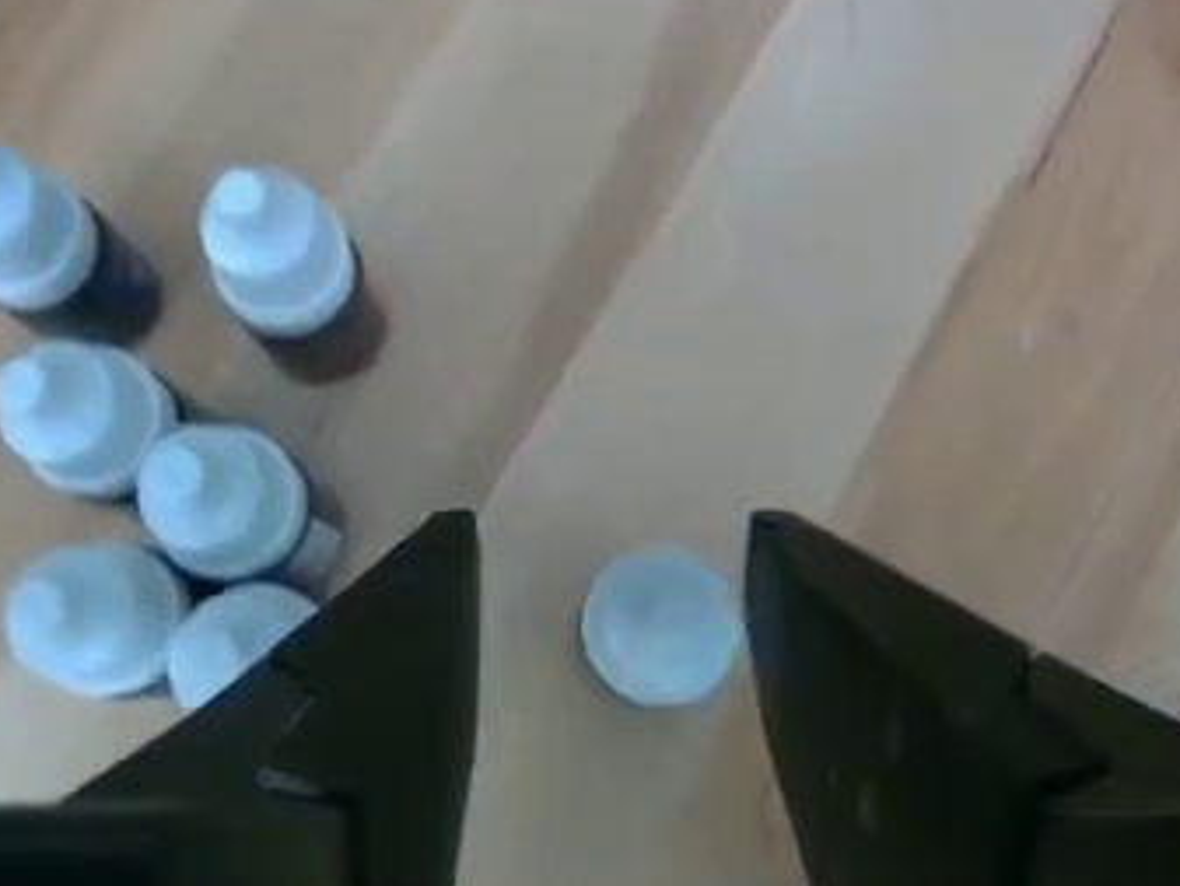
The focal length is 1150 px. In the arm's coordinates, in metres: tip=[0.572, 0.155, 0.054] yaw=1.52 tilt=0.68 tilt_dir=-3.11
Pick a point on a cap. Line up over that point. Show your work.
Cap: pixel (660, 625)
Spot straight below the gripper: (628, 628)
Gap right in the image ≈ 0.004 m
Gap up in the image ≈ 0.000 m
Image right, in the arm's axes = (cos(yaw), sin(yaw)) = (cos(1.52), sin(1.52)) = (0.051, 0.999)
Image up, in the arm's axes = (-sin(yaw), cos(yaw)) = (-0.999, 0.051)
Move = gap right × image right + gap up × image up = 0.004 × (0.051, 0.999) + 0.000 × (-0.999, 0.051) = (0.000, 0.004) m
New position = tip + move = (0.572, 0.155) + (0.000, 0.004) = (0.572, 0.159) m
Distance to move = √(0.000² + 0.004²) = 0.004 m
Lined up before the move (within 0.02 m)? 0.004 < 0.02, so yes
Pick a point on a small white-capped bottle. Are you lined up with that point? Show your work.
Small white-capped bottle: pixel (47, 260)
Spot straight below the gripper: (628, 628)
Gap right in the image ≈ -0.072 m
Gap up in the image ≈ 0.042 m
Image right, in the arm's axes = (cos(yaw), sin(yaw)) = (cos(1.52), sin(1.52)) = (0.051, 0.999)
Image up, in the arm's axes = (-sin(yaw), cos(yaw)) = (-0.999, 0.051)
Move = gap right × image right + gap up × image up = -0.072 × (0.051, 0.999) + 0.042 × (-0.999, 0.051) = (-0.046, -0.070) m
New position = tip + move = (0.572, 0.155) + (-0.046, -0.070) = (0.526, 0.085) m
Distance to move = √((-0.046)² + (-0.070)²) = 0.084 m
Lined up (within 0.02 m)? 0.084 ≥ 0.02, so no
